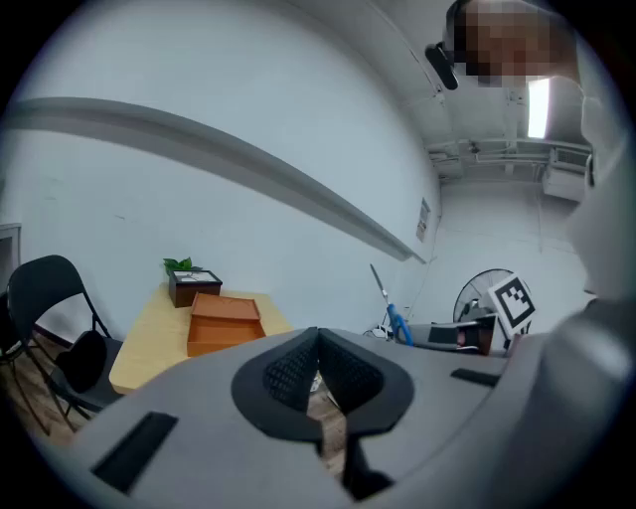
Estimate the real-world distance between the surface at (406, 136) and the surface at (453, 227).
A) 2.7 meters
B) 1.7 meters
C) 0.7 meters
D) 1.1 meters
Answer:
B
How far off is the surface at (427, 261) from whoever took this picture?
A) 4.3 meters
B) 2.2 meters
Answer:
B
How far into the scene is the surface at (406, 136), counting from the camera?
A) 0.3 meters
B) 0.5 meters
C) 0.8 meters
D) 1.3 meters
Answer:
D
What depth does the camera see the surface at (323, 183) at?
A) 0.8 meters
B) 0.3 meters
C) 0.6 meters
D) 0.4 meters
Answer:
A
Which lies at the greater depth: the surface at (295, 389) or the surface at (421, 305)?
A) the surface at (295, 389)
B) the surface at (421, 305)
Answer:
B
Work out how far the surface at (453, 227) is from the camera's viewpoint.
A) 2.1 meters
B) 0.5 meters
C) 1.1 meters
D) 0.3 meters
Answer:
A
